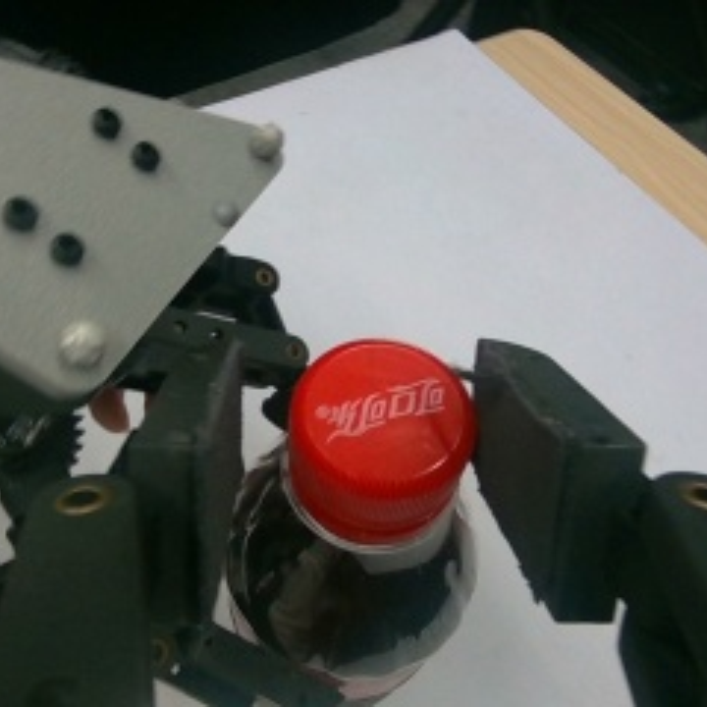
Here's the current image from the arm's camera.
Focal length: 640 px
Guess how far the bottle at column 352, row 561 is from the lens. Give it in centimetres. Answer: 10.0 centimetres.
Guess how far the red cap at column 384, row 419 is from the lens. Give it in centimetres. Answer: 8.6 centimetres.
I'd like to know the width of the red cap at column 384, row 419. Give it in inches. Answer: 1.0 inches.
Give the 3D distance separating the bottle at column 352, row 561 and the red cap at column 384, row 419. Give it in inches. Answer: 1.1 inches.
